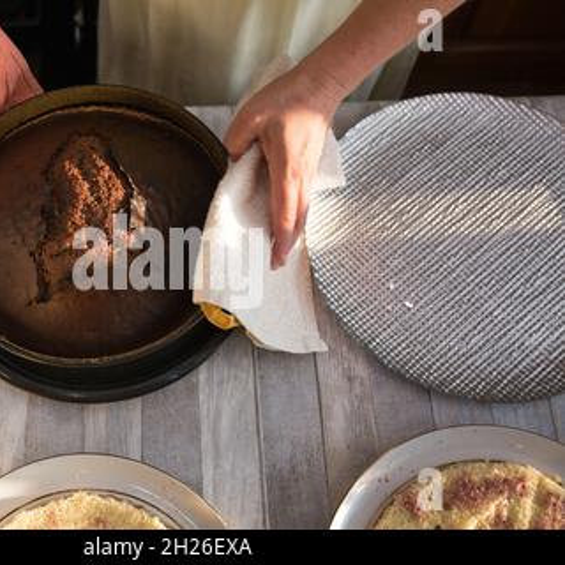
quick q: the round black baking pan @ (32,359) farther from cam than the spot at (113,66)?
no
From where this photo was taken, how far away is the crumpled paper towel @ (249,251) in mm? No need to be exact. Digits only.
1141
Distance from camera to the spot at (396,279): does it exceed 840 millimeters?
yes
How far away from the viewer does the white plate @ (87,479) sit in mm? No need to be exact. Digits only.
1133
Distance, the spot at (396,279) to the white plate @ (87,479) in mm? No need to be exact. Digits only.
338
